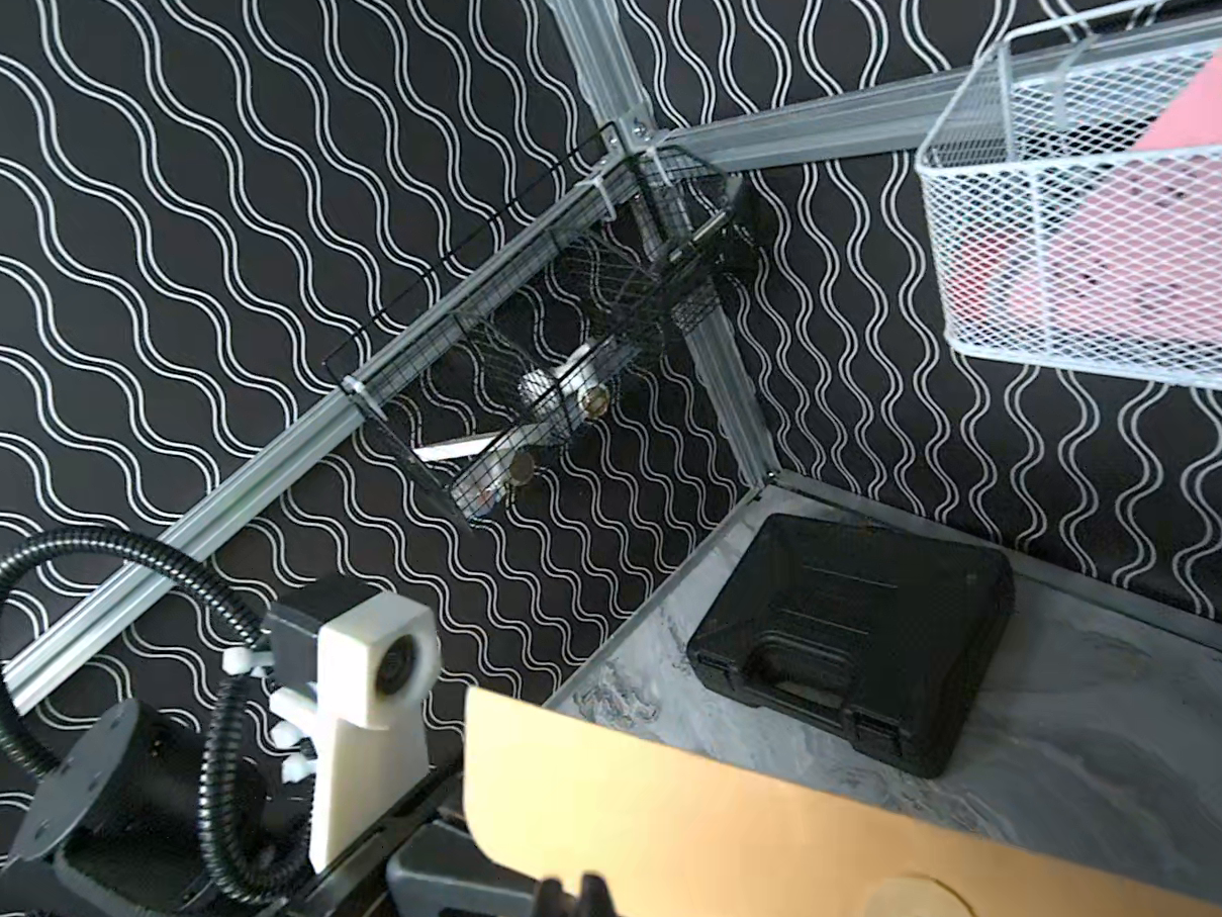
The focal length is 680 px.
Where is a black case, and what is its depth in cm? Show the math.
Position in the image: (845, 642)
Opposite edges: (809, 724), (893, 528)
Size in the image = sqrt((893 - 809)^2 + (724 - 528)^2) = 213 px
Physical size ≈ 19.2 cm
Depth = focal length * physical size / size in the image = 680 * 19.2 / 213 = 61.3 cm
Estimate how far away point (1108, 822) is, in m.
0.467
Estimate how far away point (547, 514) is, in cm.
77.3
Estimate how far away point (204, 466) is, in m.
0.567
